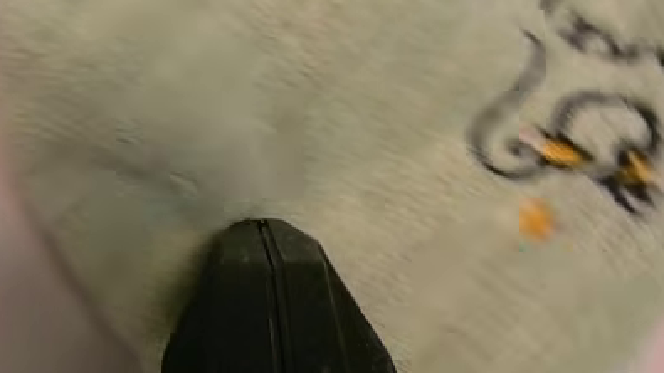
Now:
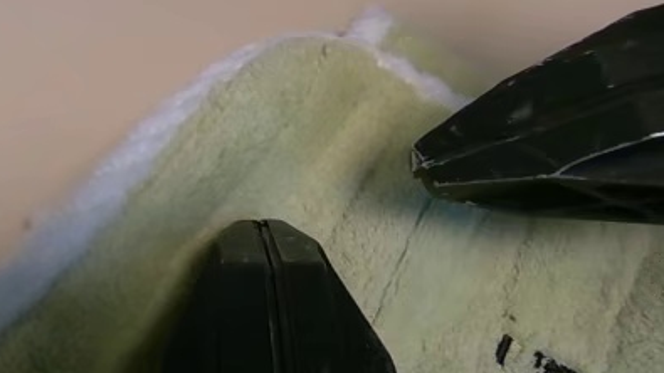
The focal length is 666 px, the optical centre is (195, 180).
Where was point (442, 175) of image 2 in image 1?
moved
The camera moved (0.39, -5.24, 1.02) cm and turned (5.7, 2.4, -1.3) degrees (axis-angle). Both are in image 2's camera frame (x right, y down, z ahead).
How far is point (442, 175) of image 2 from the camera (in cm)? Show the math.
Match in image 1: it moved, so can't triangulate
Estimated depth ≈ 11.8 cm
